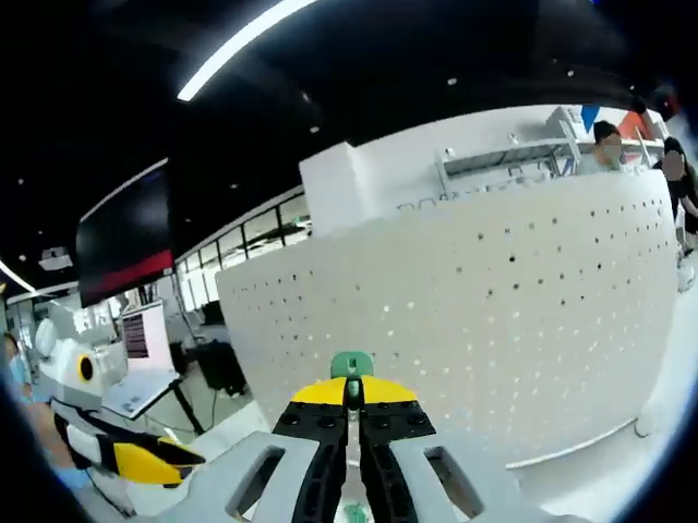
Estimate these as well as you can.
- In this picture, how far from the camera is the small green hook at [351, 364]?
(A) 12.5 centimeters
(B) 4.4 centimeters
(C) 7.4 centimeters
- (A) 12.5 centimeters
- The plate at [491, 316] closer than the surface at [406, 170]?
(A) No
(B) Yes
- (B) Yes
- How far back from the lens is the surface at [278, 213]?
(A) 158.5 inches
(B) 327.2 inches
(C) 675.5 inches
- (A) 158.5 inches
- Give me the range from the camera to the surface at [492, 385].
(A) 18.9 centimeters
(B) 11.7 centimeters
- (A) 18.9 centimeters
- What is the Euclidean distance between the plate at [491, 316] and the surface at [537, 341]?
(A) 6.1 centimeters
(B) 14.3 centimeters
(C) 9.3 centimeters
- (A) 6.1 centimeters
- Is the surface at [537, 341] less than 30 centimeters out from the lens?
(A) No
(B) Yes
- (B) Yes
